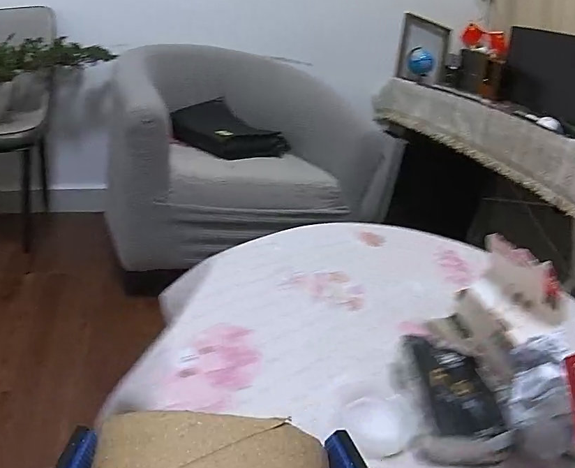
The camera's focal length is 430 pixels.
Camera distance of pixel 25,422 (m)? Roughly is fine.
0.65 m
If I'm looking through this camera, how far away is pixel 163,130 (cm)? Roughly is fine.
89 cm
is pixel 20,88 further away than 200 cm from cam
no
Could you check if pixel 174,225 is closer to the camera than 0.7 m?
no
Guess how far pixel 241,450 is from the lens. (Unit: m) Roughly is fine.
0.09 m
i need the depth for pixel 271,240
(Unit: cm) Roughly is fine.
35 cm
